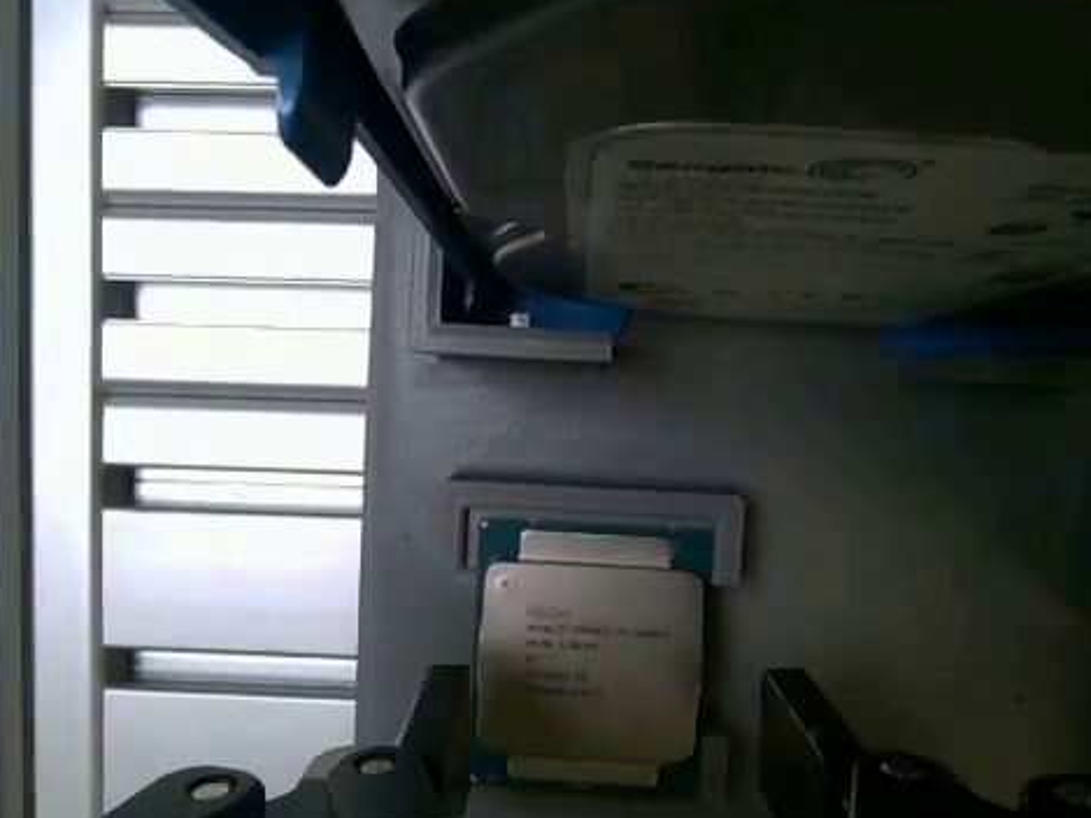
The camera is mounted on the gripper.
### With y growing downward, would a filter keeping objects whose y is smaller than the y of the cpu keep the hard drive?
Yes

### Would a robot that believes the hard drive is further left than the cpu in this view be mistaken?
Yes

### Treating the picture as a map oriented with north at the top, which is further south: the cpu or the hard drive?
The cpu

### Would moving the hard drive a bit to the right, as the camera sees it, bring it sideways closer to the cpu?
No

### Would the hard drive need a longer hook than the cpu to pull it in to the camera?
No

